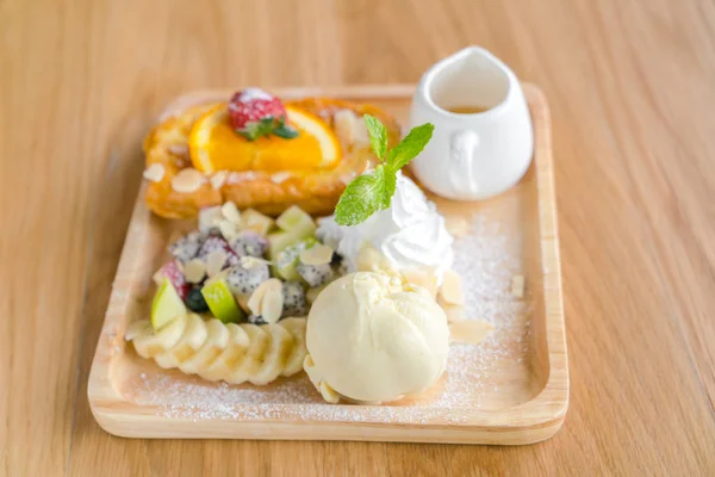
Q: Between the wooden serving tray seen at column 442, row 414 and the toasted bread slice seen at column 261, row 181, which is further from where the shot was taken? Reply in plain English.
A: I'd go with the toasted bread slice.
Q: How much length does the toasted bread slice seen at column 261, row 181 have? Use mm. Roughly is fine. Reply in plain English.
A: I'd say 130 mm.
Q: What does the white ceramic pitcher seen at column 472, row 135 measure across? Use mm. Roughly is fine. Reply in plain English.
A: It measures about 59 mm.
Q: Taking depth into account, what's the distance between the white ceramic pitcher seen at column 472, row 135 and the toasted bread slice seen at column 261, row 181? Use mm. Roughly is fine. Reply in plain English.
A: ~110 mm
